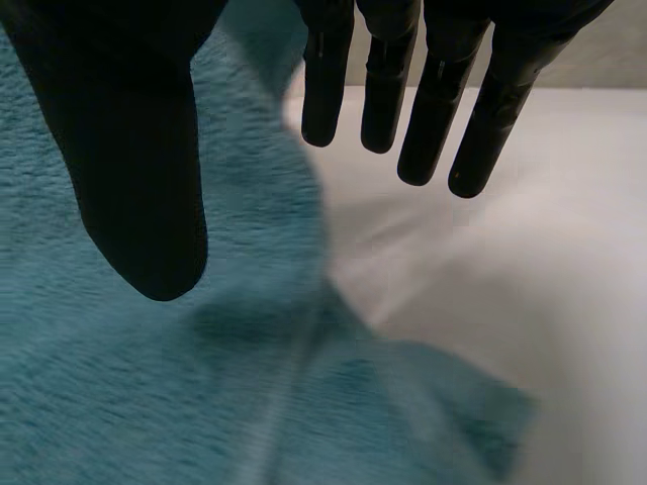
[request] Tell me how far into the scene pixel x=586, y=35 sits, measured from the camera. Report lengths in cm. Tell me briefly.
[reply] Maybe 52.9cm.
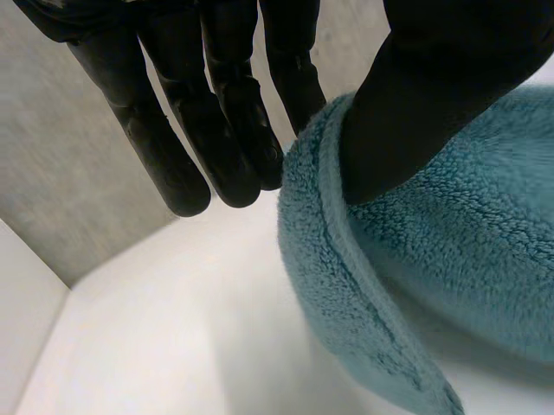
[request] Tell me how far into the scene pixel x=195, y=314 sits, measured from the camera. Report lengths in cm. Tell me briefly.
[reply] Maybe 44.1cm.
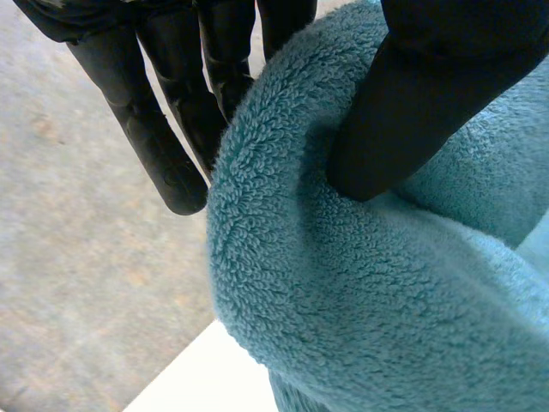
[request] Tell me how far into the scene pixel x=58, y=287 sits, measured from the camera. Report lengths in cm. Tell me briefly.
[reply] Maybe 51.2cm.
